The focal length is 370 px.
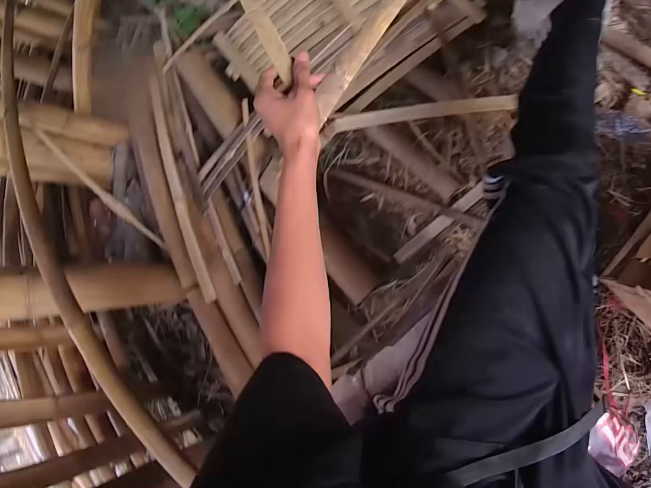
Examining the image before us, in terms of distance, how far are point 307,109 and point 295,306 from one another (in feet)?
0.727

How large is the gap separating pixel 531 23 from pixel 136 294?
1202mm

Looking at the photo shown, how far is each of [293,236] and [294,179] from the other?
6.5 centimetres

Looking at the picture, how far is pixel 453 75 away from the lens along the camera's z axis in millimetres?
677

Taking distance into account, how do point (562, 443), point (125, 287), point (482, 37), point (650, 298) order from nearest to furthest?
point (562, 443)
point (650, 298)
point (482, 37)
point (125, 287)

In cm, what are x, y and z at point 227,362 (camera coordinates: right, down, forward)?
(-23.9, 26.5, 80.0)

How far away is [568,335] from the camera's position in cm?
32.3

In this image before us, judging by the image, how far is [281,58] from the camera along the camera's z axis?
431 mm

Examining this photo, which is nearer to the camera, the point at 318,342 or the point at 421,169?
the point at 318,342

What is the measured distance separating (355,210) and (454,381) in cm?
51.8

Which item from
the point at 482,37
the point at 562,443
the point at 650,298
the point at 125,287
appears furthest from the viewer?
the point at 125,287

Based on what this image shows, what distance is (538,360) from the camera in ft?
1.029

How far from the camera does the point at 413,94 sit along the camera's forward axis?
741 millimetres

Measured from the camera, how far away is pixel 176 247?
0.824m

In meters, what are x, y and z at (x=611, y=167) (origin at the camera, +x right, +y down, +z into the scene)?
(0.571, -0.167, 0.564)

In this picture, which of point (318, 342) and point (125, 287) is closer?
point (318, 342)

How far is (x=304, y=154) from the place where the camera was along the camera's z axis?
0.412 metres

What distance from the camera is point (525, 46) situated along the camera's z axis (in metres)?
0.594

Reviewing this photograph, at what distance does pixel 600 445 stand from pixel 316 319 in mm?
452

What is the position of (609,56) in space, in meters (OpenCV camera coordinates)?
(0.596, -0.441, 0.551)

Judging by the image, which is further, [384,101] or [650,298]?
[384,101]

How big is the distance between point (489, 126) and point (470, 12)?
0.898ft

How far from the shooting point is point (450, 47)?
662 mm
